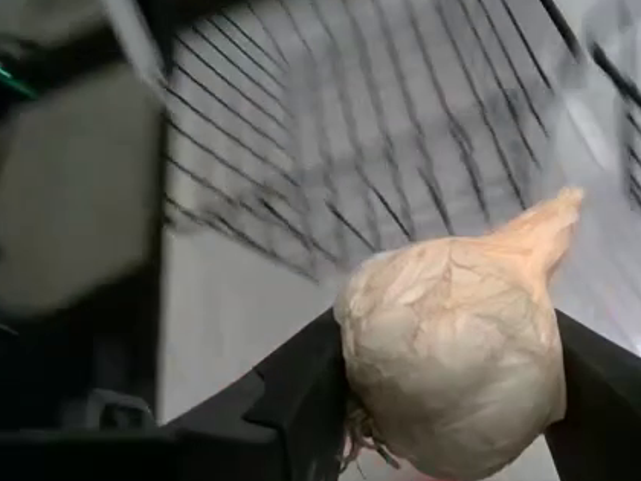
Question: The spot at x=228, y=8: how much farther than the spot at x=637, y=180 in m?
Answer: 0.254

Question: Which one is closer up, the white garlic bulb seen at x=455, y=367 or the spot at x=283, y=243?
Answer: white garlic bulb seen at x=455, y=367

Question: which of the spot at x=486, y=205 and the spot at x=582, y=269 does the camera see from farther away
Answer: spot at x=486, y=205

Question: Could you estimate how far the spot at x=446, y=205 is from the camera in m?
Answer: 0.351

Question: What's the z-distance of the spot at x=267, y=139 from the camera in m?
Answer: 0.462

